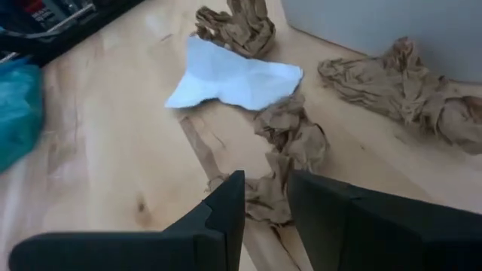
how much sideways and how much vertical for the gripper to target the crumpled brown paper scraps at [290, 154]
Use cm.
right 1.3 centimetres, up 0.5 centimetres
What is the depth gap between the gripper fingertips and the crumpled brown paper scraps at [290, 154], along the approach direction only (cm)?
1.5 centimetres
